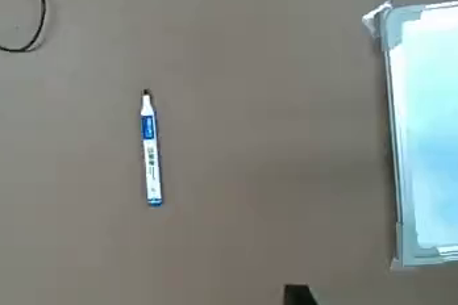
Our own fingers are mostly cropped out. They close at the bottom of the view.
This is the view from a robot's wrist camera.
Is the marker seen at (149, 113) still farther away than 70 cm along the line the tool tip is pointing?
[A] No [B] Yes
[A] No

